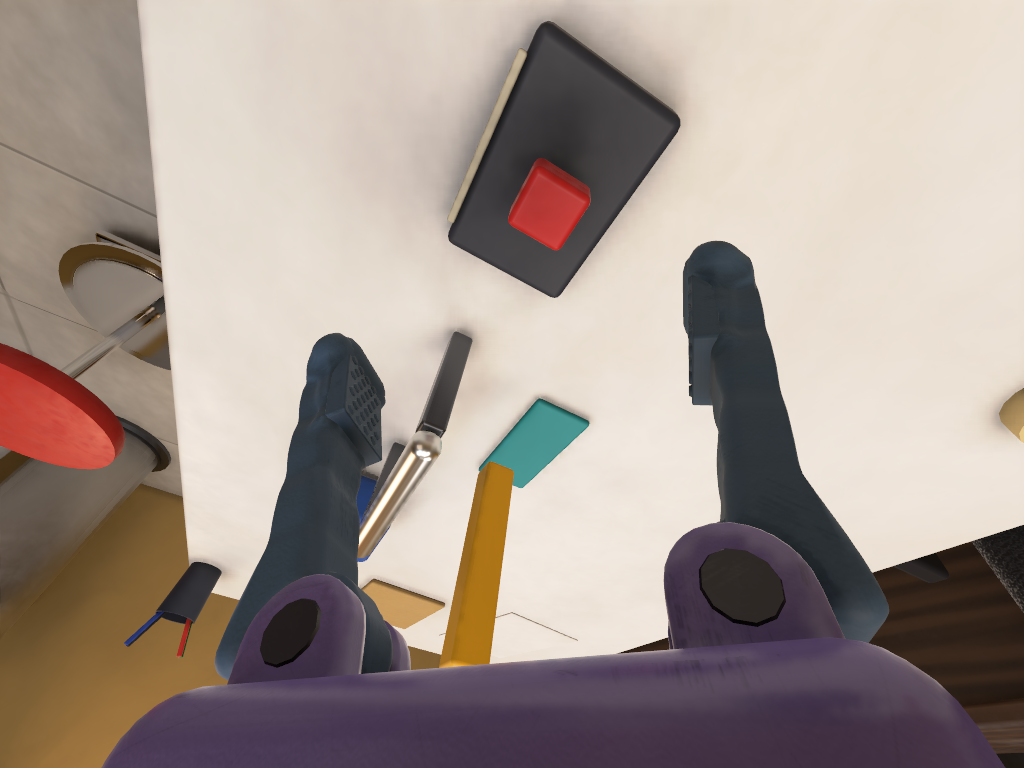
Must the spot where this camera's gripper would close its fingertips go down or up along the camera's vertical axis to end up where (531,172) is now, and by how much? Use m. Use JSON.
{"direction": "up", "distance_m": 0.091}

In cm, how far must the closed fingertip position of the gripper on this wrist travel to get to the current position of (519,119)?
15.7

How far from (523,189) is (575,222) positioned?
3.3cm

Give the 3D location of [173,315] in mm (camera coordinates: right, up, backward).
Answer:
(-308, 62, -378)

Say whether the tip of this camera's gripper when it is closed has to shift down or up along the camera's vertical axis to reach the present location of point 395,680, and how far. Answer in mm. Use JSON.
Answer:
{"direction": "down", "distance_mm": 50}

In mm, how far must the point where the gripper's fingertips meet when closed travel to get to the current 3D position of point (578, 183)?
131

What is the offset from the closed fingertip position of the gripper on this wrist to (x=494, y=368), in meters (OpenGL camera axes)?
(-0.018, -0.004, -0.244)

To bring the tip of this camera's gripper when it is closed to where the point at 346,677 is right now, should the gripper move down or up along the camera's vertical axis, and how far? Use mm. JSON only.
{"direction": "down", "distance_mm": 52}

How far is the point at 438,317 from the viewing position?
13.67 inches

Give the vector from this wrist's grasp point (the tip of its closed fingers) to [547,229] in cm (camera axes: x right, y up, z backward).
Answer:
(1.8, 6.7, -9.5)

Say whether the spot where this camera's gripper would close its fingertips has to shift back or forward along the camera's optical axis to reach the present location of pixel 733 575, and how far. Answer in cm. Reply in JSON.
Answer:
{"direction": "back", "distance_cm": 8.2}

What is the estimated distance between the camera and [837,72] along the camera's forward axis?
8.45 inches

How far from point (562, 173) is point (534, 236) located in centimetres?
3.5

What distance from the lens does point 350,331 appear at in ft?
1.207

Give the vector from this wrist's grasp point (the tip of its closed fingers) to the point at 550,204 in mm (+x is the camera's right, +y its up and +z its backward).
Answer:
(19, 77, -86)

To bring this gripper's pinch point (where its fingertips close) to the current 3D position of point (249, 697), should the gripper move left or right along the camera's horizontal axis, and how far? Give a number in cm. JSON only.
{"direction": "left", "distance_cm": 3.1}

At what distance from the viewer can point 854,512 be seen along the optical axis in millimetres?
465

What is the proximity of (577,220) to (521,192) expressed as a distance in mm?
33

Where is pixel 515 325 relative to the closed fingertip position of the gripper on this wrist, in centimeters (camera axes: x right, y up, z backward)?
(0.1, 3.0, -21.0)

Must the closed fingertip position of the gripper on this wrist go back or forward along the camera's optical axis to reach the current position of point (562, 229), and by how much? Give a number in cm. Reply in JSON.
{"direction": "forward", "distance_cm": 9.4}
